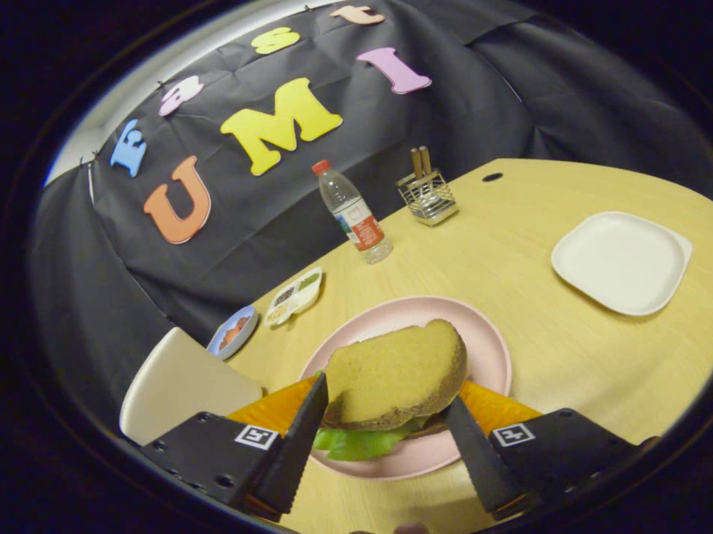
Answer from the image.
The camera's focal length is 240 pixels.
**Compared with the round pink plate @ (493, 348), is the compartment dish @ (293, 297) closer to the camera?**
no

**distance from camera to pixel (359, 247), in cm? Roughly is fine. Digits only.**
44

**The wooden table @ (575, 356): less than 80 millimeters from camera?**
no

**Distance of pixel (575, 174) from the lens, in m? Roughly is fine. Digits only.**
0.28

